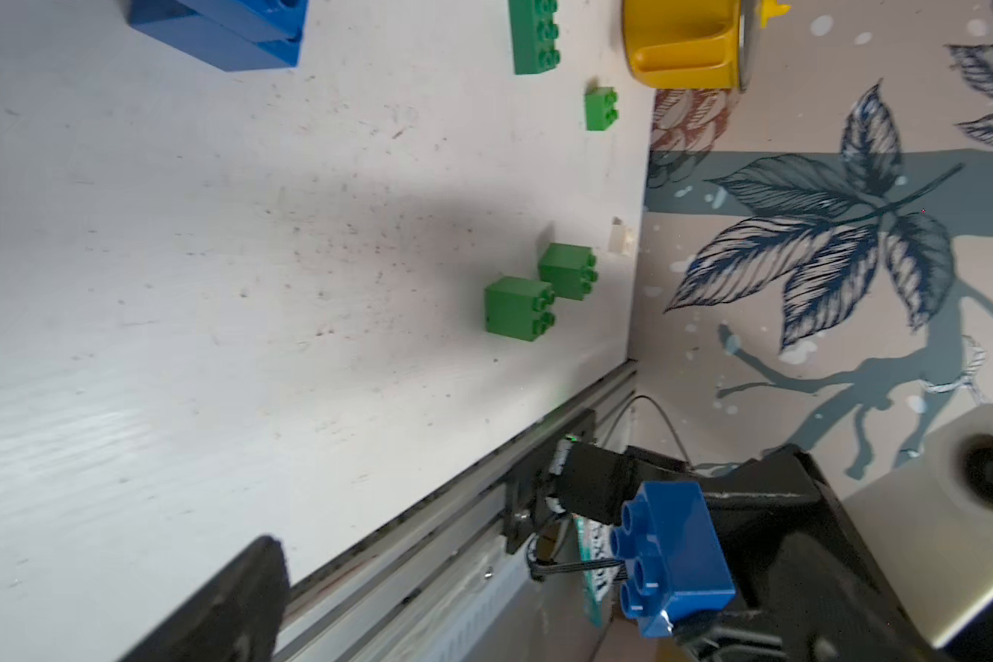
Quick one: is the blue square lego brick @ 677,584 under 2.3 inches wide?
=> yes
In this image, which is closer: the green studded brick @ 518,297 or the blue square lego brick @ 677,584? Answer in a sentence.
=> That's the blue square lego brick.
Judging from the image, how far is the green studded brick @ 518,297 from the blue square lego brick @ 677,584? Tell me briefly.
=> ~8.7 inches
